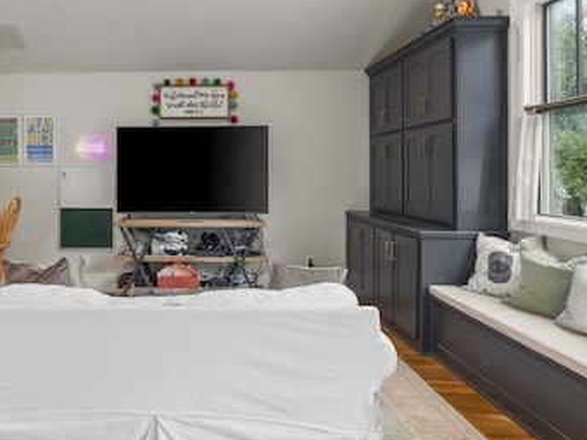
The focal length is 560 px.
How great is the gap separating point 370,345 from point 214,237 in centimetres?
336

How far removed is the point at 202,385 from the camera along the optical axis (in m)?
2.10

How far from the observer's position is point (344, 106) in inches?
221

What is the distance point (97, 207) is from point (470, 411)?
3.72 m

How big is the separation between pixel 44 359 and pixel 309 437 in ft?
3.37

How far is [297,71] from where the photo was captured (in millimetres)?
5488

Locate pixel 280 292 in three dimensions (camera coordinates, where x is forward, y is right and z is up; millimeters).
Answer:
(2205, -60, -274)

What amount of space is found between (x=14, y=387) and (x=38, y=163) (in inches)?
145

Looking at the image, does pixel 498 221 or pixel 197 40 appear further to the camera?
pixel 197 40

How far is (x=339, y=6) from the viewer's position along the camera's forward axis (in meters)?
4.65

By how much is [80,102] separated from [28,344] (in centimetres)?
378

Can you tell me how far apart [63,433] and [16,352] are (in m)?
0.37

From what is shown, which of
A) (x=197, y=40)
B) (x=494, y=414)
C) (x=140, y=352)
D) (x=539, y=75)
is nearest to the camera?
(x=140, y=352)

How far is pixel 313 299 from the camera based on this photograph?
215 cm

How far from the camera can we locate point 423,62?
4.21m

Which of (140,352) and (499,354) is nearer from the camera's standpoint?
(140,352)

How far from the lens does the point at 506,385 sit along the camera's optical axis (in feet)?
10.00

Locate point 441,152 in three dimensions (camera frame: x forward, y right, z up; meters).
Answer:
(4.00, 0.98, 0.47)

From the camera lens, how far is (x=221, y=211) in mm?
5223

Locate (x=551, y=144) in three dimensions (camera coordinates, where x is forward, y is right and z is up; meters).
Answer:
(3.69, 1.55, 0.48)

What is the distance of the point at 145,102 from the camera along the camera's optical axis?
17.4 feet

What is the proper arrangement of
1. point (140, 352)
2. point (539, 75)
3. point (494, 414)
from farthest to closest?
point (539, 75) → point (494, 414) → point (140, 352)

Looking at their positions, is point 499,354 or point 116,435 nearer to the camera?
point 116,435
